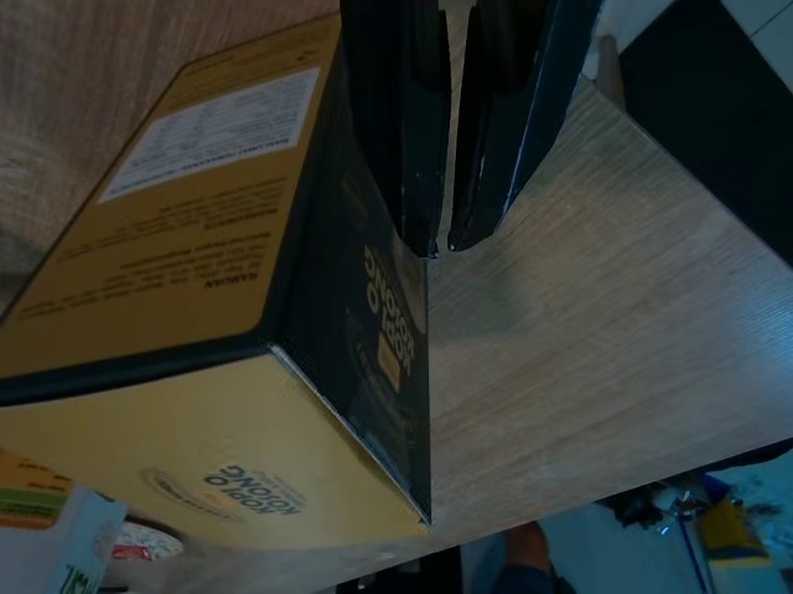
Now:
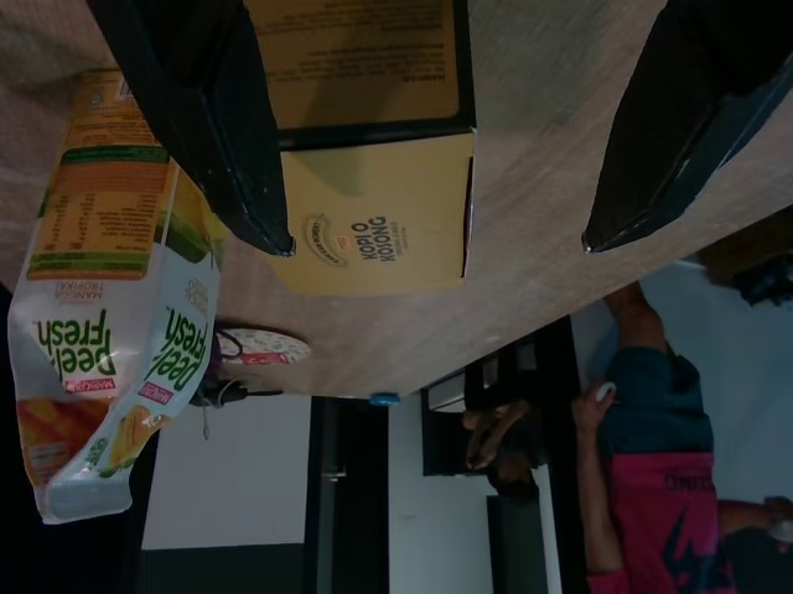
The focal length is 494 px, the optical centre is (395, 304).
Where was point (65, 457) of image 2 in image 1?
out of view
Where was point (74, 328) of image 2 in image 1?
out of view
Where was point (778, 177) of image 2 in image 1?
[658, 454]
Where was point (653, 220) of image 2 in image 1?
on the gripper
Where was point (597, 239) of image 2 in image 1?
on the gripper
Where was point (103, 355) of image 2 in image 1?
out of view
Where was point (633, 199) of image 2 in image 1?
on the gripper
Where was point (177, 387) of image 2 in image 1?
out of view
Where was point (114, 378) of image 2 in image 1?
out of view
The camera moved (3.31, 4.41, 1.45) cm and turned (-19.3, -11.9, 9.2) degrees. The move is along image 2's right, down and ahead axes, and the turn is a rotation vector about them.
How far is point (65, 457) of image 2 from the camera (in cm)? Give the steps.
In image 1: out of view, so can't triangulate
Depth ≈ 20.5 cm
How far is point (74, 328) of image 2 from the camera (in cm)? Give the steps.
In image 1: out of view, so can't triangulate
Depth ≈ 21.0 cm
